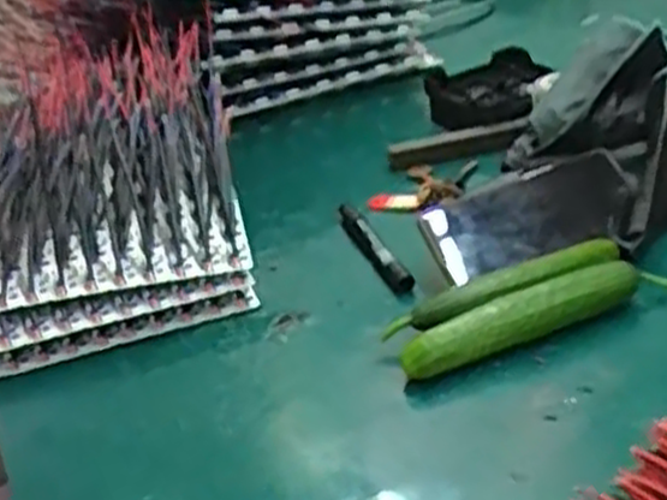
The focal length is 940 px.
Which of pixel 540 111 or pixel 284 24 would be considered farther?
pixel 284 24

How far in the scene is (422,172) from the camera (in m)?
0.850

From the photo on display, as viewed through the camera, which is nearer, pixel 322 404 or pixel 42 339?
pixel 322 404

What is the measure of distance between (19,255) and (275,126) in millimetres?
413

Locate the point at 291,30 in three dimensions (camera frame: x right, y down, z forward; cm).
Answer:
(-4.4, -23.0, 99.1)

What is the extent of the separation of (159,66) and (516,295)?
16.83 inches

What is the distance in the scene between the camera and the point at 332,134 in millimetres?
1053

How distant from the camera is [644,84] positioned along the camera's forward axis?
2.342 feet

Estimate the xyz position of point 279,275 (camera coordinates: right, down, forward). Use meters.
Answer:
(-0.042, 0.020, 0.731)

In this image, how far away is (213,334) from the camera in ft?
2.161

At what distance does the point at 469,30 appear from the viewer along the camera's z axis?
121.4 cm

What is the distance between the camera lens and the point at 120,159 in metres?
0.792

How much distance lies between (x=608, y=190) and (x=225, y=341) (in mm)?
307

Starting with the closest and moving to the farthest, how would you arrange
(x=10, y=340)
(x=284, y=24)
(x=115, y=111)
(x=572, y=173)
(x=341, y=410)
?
1. (x=341, y=410)
2. (x=10, y=340)
3. (x=572, y=173)
4. (x=115, y=111)
5. (x=284, y=24)

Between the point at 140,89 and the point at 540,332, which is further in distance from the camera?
the point at 140,89

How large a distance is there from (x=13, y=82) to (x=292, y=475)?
0.743 metres

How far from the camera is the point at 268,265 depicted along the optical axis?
739 millimetres

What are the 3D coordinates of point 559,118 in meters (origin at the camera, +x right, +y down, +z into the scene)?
(0.171, -0.100, 0.707)

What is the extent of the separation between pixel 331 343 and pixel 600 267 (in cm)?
18.6

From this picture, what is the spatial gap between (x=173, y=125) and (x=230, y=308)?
0.678ft

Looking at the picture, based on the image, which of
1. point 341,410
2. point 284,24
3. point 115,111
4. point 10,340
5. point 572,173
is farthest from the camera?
point 284,24

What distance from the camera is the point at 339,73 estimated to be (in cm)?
105.0

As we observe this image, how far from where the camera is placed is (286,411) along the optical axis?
572 mm
